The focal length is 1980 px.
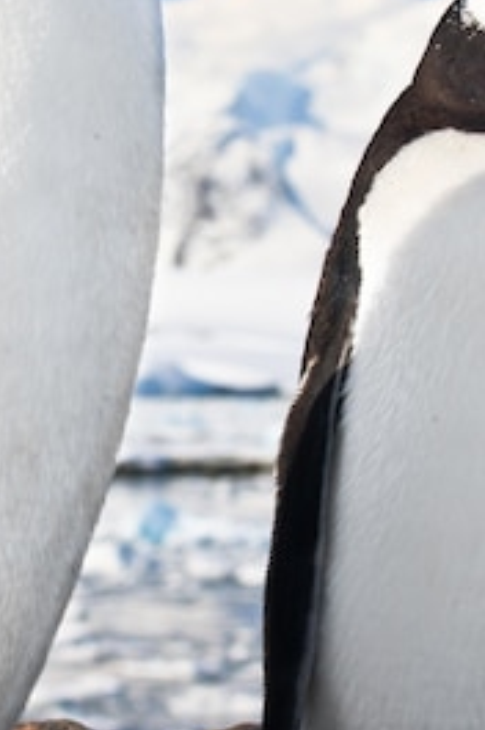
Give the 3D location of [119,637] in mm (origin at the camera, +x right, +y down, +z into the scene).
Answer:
(-569, 1258, 9269)

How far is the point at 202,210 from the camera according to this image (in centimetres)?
6327

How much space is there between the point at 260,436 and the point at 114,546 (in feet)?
17.7

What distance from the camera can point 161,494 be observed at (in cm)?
1464

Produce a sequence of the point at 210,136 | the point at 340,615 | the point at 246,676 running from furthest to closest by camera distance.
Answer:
the point at 210,136 → the point at 246,676 → the point at 340,615

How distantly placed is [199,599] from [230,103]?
54.3 m

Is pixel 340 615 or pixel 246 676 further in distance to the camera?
pixel 246 676

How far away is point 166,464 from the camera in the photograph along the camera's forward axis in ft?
53.1

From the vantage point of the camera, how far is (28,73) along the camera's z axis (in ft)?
6.69

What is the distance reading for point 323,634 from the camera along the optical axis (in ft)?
8.18

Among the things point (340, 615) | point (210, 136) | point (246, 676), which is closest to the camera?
point (340, 615)

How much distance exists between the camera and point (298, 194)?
68.6 m

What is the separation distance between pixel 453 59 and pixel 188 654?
6550 millimetres

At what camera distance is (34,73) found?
204 cm

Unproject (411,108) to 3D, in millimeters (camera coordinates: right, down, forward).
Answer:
(221, -334, 2577)

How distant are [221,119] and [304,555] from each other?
6053 centimetres

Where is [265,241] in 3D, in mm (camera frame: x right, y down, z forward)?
(757, -3990, 63788)

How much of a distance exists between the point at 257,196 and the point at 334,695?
6205 cm

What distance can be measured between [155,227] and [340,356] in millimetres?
386

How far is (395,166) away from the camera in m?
2.52

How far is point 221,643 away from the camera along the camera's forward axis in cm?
911

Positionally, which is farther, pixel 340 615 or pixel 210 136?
pixel 210 136
